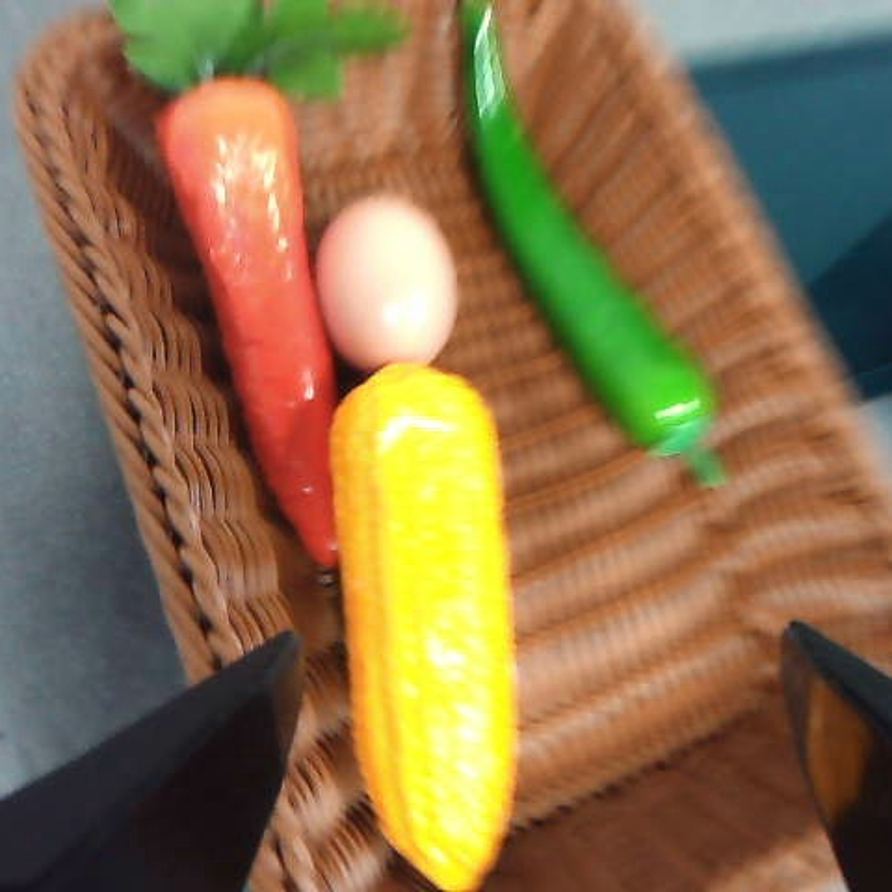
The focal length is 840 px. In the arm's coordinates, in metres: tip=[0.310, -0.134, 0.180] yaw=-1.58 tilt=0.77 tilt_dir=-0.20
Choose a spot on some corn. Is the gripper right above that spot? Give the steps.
Corn: at (417, 474)
Spot straight below the gripper: (478, 712)
Error right in the picture ≈ -0.019 m
Error up in the picture ≈ 0.060 m
Picture right, in the arm's axes = (cos(yaw), sin(yaw)) = (cos(-1.58), sin(-1.58)) = (-0.009, -1.000)
Picture up, in the arm's axes = (-sin(yaw), cos(yaw)) = (1.000, -0.009)
Move = error right · picture right + error up · picture up = -0.019 · (-0.009, -1.000) + 0.060 · (1.000, -0.009) = (0.060, 0.018) m
Goal = tip + move = (0.310, -0.134) + (0.060, 0.018) = (0.370, -0.116) m
Length of the move = √(0.060² + 0.018²) = 0.063 m
Lined up (within 0.02 m)? 0.063 ≥ 0.02, so no
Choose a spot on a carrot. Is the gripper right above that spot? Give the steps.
Carrot: at (227, 131)
Spot straight below the gripper: (478, 712)
Error right in the picture ≈ -0.076 m
Error up in the picture ≈ 0.151 m
Picture right, in the arm's axes = (cos(yaw), sin(yaw)) = (cos(-1.58), sin(-1.58)) = (-0.009, -1.000)
Picture up, in the arm's axes = (-sin(yaw), cos(yaw)) = (1.000, -0.009)
Move = error right · picture right + error up · picture up = -0.076 · (-0.009, -1.000) + 0.151 · (1.000, -0.009) = (0.152, 0.075) m
Goal = tip + move = (0.310, -0.134) + (0.152, 0.075) = (0.462, -0.059) m
Length of the move = √(0.152² + 0.075²) = 0.169 m
Lined up (within 0.02 m)? 0.169 ≥ 0.02, so no
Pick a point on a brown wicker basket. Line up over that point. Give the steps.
Brown wicker basket: at (656, 584)
Spot straight below the gripper: (478, 712)
Error right in the picture ≈ 0.064 m
Error up in the picture ≈ 0.046 m
Picture right, in the arm's axes = (cos(yaw), sin(yaw)) = (cos(-1.58), sin(-1.58)) = (-0.009, -1.000)
Picture up, in the arm's axes = (-sin(yaw), cos(yaw)) = (1.000, -0.009)
Move = error right · picture right + error up · picture up = 0.064 · (-0.009, -1.000) + 0.046 · (1.000, -0.009) = (0.045, -0.064) m
Goal = tip + move = (0.310, -0.134) + (0.045, -0.064) = (0.355, -0.198) m
Length of the move = √(0.045² + (-0.064)²) = 0.078 m
Lined up before the move (within 0.02 m)? 0.078 ≥ 0.02, so no
